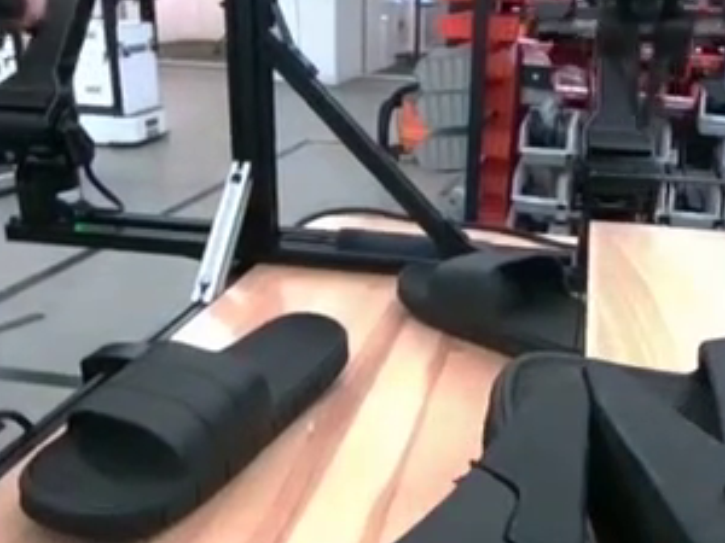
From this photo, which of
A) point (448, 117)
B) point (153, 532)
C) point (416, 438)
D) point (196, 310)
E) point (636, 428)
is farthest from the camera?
point (448, 117)

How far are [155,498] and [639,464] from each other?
41.5cm

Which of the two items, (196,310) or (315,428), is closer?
(315,428)

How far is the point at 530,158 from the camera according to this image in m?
2.393

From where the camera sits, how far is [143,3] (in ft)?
14.045

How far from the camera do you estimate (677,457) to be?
0.071 meters

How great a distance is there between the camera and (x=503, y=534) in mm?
60

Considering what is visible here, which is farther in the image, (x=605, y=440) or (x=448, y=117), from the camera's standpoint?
(x=448, y=117)

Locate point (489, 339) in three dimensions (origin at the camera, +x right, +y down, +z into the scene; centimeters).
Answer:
(10.8, 5.6, 64.4)

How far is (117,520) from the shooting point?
0.439m

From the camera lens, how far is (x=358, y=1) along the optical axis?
482.5 cm

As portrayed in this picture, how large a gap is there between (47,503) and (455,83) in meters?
2.382

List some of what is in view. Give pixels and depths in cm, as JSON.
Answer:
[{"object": "slide", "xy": [187, 418], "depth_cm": 46.9}]

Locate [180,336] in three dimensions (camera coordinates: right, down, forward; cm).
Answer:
(-14.6, 5.4, 68.5)

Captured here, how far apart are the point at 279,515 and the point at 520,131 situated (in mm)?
2164

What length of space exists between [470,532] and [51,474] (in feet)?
1.501

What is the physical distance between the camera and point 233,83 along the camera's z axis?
2.548 feet

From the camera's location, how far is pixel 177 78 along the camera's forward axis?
520.4 cm
